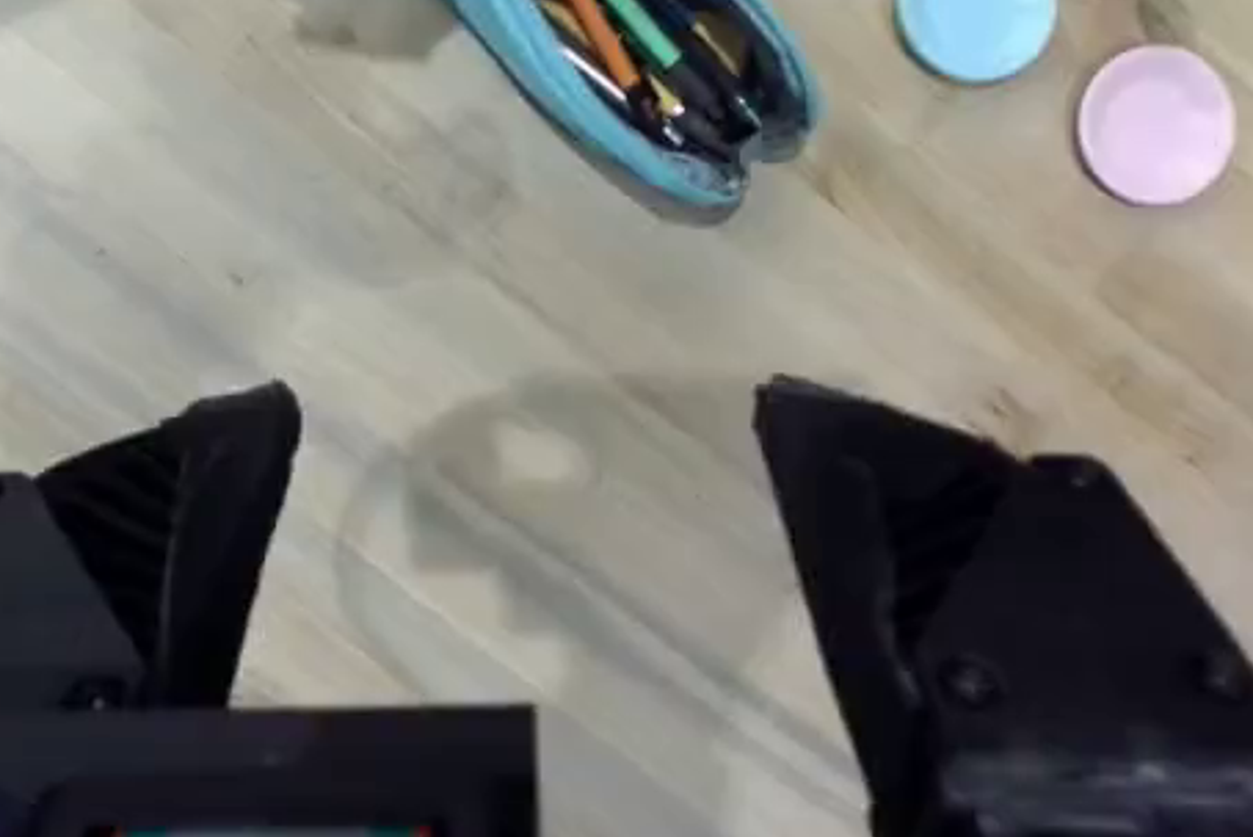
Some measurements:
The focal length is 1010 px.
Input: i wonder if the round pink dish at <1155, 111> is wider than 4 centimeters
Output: Yes
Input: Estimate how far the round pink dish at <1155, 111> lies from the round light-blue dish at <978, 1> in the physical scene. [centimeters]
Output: About 10.6 centimeters
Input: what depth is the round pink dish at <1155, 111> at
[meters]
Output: About 0.507 meters
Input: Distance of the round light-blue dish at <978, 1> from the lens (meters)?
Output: About 0.501 meters
